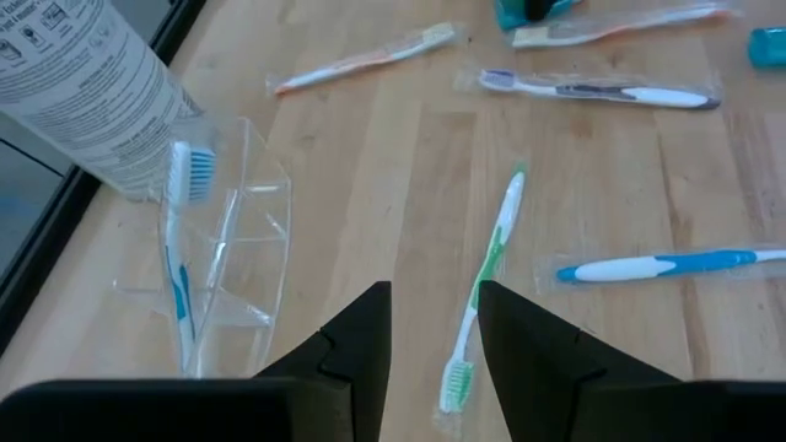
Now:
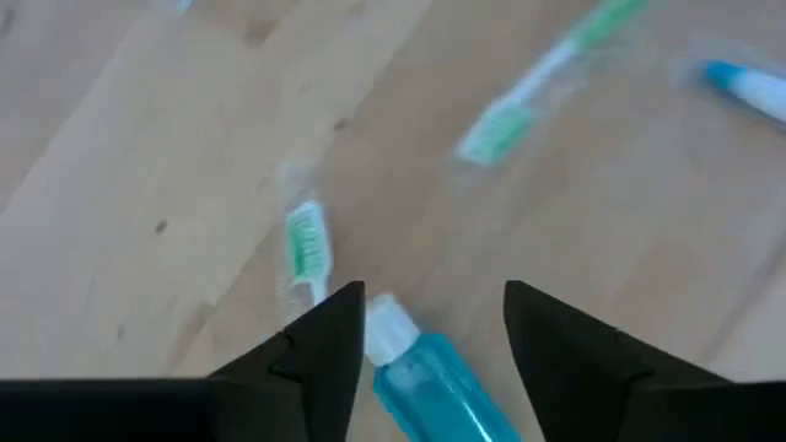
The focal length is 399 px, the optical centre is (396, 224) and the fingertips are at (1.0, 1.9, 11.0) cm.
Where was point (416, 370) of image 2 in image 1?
out of view
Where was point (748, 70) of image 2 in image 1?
[578, 265]
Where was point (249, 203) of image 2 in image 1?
out of view
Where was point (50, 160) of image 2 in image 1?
out of view
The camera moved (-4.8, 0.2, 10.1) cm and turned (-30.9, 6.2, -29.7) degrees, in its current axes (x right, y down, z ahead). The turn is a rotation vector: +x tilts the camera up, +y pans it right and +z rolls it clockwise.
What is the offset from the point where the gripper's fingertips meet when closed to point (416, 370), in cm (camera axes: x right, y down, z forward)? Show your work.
Match in image 1: out of view, so can't triangulate
Estimated depth ≈ 15.9 cm
Right of the camera = (x − centre x) × depth / focal length = (416 − 396) × 15.9 / 399 = 0.8 cm
Down from the camera = (y − centre y) × depth / focal length = (370 − 224) × 15.9 / 399 = 5.8 cm
From the fingertips = (right, down, depth) − fingertips = (0.8, 5.8, 15.9) − (1.0, 1.9, 11.0) = (-0.2, 3.9, 4.9) cm
If I closed now, would that point be between the fingertips? no
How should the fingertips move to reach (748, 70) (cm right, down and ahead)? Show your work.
Match in image 1: (578, 265)
Lens distortion: small
Without the rotation = (578, 265) rotated by (30.9, -6.2, 29.7) degrees = (546, 130)
Parallax in x = 546 − 748 = -202 px
Pixels from centre = 546 − 396 = 150 px
Depth = (focal length × move right − pixels from centre × move ahead) / parallax = (399 × (-4.8) − 150 × 10.1) / (-202) = (-1915.2 − 1515) / (-202) = -3430.2 / (-202) = 17.0 cm
Right of the camera ≈ 15.2 cm
Down from the camera ≈ -6.6 cm
From the fingertips = (right, down, depth) − fingertips = (15.2, -6.6, 17.0) − (1.0, 1.9, 11.0) = (14.2, -8.5, 6.0) cm
If I closed now, would that point be between the fingertips? no
